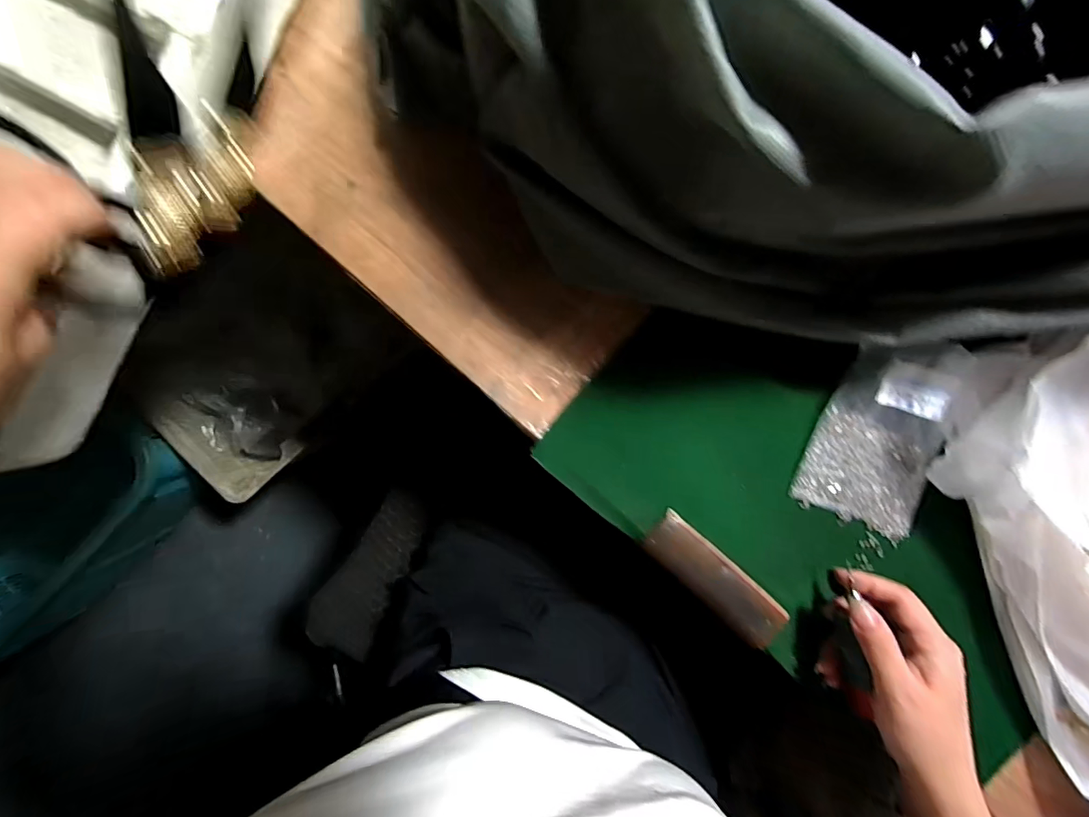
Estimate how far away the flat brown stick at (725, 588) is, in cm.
34.4
